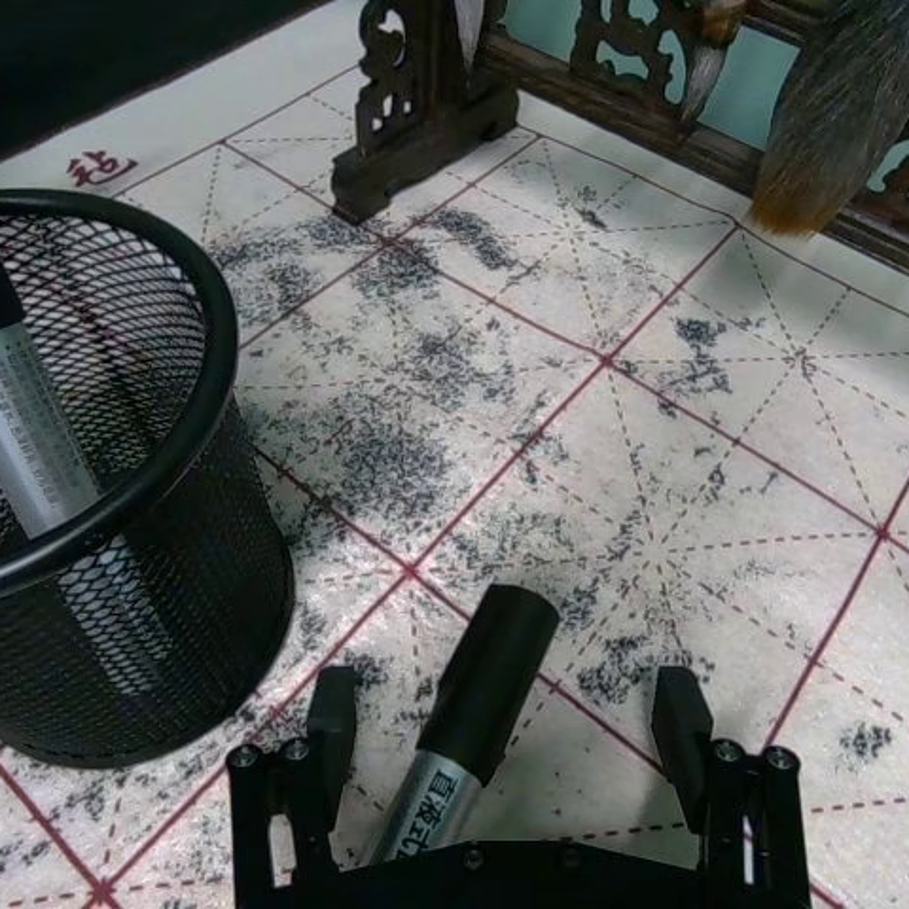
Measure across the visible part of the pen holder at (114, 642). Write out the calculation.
Actual size ≈ 12.4 cm
Edges: (80, 194), (80, 766)
Size in the image = 766 − 194 = 572 px
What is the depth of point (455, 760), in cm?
16.2
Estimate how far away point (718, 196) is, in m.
0.306
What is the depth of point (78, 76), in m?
0.340
